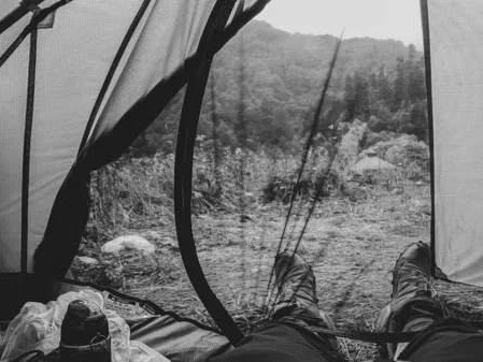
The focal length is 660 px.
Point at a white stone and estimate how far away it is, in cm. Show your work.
Position in the image: (129, 245)
Edges: (102, 245), (153, 245)
Size in pixels = 153 − 102 = 51 px
Actual size ≈ 35.0 cm
Distance from the camera = focal length × actual size / size in pixels = 660 × 35.0 / 51 = 452.9 cm
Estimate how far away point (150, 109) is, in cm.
436.9
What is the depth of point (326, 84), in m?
4.16
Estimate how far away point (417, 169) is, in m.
4.45
